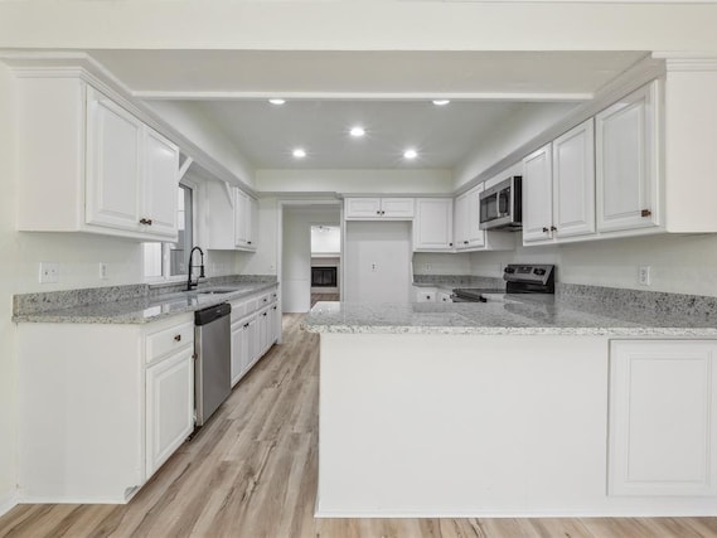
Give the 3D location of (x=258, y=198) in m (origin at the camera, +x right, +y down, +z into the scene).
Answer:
(-1.41, -1.00, 5.23)

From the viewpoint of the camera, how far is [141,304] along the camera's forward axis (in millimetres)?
2401

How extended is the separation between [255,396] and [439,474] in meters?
2.06

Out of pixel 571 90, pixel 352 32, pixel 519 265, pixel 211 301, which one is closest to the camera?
pixel 352 32

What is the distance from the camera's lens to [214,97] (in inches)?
81.9

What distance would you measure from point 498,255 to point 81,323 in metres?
3.81

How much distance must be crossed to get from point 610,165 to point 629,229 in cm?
39

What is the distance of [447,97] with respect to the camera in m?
2.04

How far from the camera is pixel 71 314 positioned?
1884mm

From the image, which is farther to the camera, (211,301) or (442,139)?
(442,139)

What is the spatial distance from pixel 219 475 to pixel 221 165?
2.74m

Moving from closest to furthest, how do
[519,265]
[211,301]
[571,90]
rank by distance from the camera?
[571,90] → [211,301] → [519,265]

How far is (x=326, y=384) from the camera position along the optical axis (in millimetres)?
1707

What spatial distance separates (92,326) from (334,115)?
243cm

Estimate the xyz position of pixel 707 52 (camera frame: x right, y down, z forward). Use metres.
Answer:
(1.58, -0.98, 1.65)

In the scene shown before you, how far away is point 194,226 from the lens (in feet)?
13.5

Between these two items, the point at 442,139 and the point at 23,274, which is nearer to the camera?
the point at 23,274

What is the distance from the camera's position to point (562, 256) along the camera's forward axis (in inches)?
116

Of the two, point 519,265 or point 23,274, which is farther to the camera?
point 519,265

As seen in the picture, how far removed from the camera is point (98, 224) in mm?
1961

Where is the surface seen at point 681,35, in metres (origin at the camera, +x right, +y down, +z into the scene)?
(1.46, -1.06, 1.65)

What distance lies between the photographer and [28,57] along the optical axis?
1755 mm

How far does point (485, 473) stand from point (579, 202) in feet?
5.53
